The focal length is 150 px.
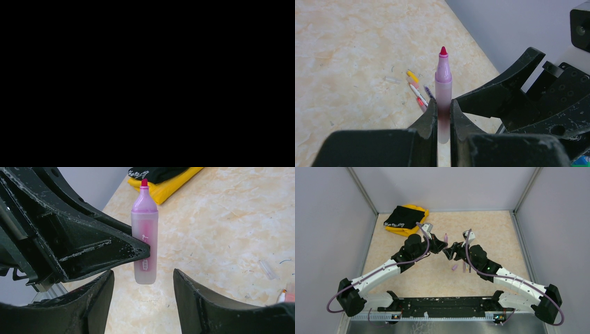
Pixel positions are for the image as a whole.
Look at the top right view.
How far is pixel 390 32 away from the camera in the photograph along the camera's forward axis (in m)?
0.462

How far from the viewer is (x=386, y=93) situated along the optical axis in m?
0.382

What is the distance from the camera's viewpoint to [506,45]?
675 millimetres

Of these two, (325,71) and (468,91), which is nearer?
(325,71)

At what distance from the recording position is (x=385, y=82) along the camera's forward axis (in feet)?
1.284

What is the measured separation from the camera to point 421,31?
532mm

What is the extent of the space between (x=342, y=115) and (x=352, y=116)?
0.061ft

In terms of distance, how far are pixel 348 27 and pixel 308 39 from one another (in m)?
0.094

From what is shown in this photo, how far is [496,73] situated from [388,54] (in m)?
0.459

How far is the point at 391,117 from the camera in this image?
364 millimetres

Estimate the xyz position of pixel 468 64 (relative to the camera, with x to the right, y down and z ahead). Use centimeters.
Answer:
(9.2, -7.5, 59.3)

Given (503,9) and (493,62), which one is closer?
(503,9)

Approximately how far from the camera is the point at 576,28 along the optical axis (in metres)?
0.139

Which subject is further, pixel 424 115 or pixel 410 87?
pixel 410 87

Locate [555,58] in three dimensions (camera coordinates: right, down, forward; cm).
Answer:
(42.9, -9.8, 57.9)

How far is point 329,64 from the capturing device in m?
0.340

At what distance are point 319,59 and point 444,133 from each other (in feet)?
1.149
